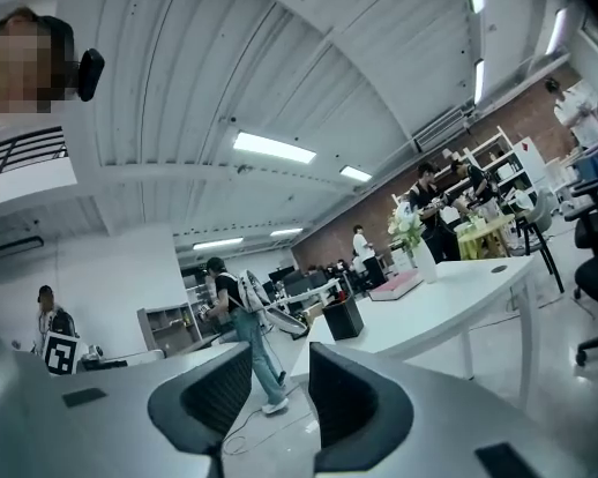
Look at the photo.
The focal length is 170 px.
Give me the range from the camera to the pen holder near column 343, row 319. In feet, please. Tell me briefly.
I'd say 1.7 feet.
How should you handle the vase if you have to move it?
Grip it gently and keep it upright.
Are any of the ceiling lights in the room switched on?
Yes, several of the ceiling lights are on.
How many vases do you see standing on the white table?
There is one vase on the white table.
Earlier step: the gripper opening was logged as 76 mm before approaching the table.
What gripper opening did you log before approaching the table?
The logged gripper opening was 76 mm.
